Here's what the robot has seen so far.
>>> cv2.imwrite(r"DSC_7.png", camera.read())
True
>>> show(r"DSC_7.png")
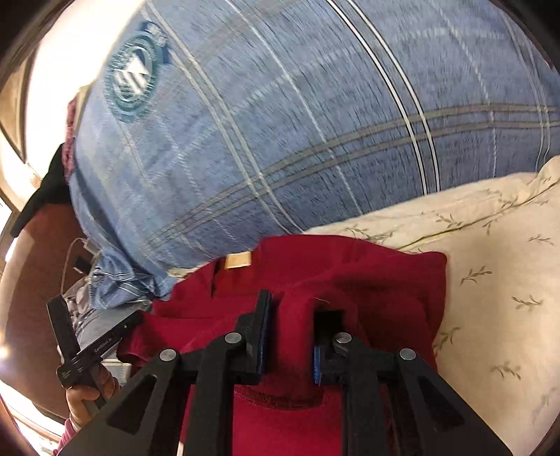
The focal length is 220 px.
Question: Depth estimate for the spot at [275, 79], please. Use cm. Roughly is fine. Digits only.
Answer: 14

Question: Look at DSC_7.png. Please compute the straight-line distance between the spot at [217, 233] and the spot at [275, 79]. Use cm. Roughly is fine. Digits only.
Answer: 19

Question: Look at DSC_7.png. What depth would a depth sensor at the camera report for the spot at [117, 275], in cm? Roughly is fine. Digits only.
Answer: 39

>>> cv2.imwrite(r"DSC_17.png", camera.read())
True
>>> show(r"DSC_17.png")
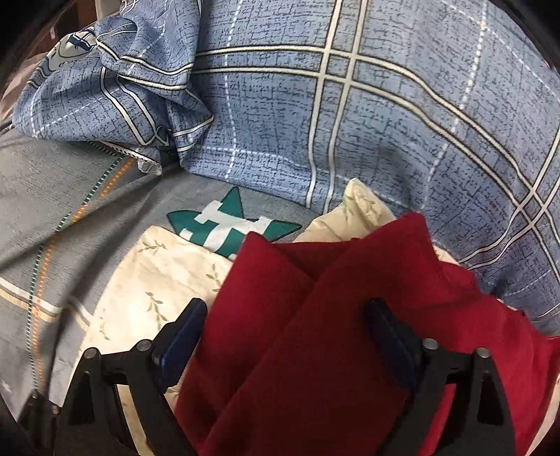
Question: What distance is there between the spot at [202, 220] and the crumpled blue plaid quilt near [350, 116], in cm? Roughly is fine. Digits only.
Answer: 13

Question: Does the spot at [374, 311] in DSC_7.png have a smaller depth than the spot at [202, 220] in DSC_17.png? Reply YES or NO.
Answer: YES

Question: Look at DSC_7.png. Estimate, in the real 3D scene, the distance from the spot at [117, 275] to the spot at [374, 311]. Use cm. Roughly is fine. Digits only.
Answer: 53

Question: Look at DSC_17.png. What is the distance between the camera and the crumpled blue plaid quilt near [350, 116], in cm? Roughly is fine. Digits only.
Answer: 10

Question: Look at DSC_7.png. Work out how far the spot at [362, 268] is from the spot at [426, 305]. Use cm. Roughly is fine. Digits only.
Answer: 5

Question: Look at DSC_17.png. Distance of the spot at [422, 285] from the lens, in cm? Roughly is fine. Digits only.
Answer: 11

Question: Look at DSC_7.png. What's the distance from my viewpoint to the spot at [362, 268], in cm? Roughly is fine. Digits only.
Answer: 13

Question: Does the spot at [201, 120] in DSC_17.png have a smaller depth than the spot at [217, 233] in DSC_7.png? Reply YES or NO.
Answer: YES

